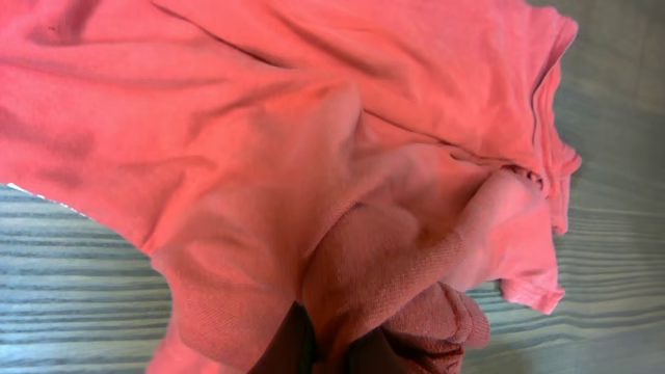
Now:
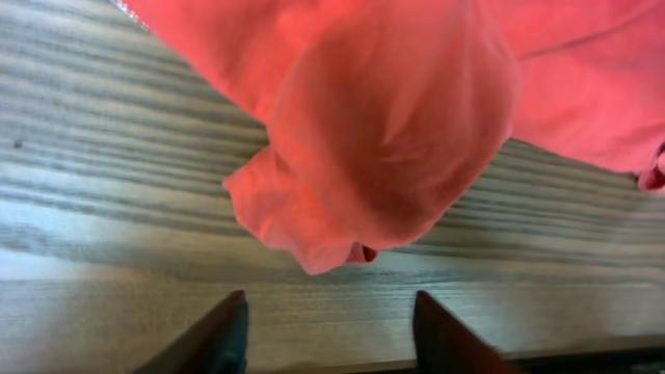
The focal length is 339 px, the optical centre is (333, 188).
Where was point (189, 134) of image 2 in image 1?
[124, 289]
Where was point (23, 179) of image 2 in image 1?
out of view
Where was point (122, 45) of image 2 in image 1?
[65, 230]
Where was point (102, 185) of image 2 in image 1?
[41, 349]
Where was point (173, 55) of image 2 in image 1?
[108, 231]
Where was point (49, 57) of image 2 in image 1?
[1, 251]
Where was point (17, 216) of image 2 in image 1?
out of view
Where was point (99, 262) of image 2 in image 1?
out of view
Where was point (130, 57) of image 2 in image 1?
[72, 238]
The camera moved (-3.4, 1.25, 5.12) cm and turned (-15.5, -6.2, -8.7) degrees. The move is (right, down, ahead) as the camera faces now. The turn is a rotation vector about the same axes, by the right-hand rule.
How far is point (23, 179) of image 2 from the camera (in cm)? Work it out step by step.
In image 1: out of view, so can't triangulate
Estimated depth ≈ 15.1 cm
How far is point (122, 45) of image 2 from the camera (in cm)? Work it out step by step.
In image 1: (65, 230)
Lens distortion: small
With the camera's turn undone = (65, 230) rotated by (15.5, 6.2, 8.7) degrees = (120, 102)
Disparity in y = 102 - 45 = 57 px
Pixels from centre = 102 - 188 = -86 px
Depth = (focal length × move down - pixels from centre × move ahead) / disparity = (339 × 1.25 - (-86) × 5.12) / 57 = (423.75 - (-440.32)) / 57 = 864.07 / 57 = 15.2 cm
